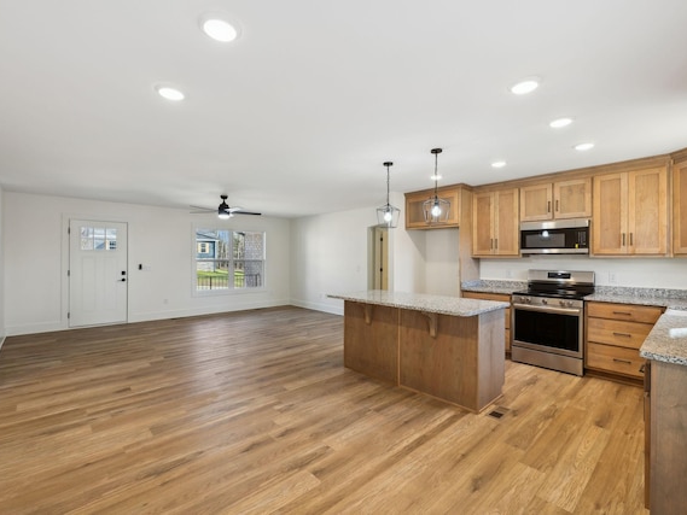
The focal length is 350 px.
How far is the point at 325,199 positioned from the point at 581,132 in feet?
13.5

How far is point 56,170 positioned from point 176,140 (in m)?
2.25

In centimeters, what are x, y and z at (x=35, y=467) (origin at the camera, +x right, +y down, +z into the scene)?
(-198, 135, 223)

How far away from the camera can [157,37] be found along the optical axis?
5.52 ft

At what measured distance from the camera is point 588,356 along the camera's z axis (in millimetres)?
3838

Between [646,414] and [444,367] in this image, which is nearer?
[646,414]

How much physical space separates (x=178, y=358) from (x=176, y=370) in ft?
1.71

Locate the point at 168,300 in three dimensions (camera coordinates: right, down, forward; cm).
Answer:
(-374, 93, 742)

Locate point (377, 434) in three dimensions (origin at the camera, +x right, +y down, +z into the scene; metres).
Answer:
(0.26, 1.35, 2.63)

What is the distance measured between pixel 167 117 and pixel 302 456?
8.76 feet

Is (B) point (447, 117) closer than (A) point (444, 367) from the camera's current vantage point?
Yes

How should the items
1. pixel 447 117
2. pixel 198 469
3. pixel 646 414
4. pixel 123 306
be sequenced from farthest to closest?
pixel 123 306
pixel 447 117
pixel 198 469
pixel 646 414

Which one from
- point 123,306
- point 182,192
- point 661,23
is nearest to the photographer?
point 661,23

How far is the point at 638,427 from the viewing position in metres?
2.72

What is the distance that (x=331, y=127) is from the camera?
283cm

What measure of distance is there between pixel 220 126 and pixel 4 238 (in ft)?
17.5

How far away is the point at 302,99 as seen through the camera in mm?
2333

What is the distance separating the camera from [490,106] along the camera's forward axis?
2430mm

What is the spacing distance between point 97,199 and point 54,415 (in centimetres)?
466

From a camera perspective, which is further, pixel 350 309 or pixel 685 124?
pixel 350 309

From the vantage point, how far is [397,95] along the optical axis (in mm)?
2275

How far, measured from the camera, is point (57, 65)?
1.93 meters

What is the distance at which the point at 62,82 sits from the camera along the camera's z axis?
6.96ft
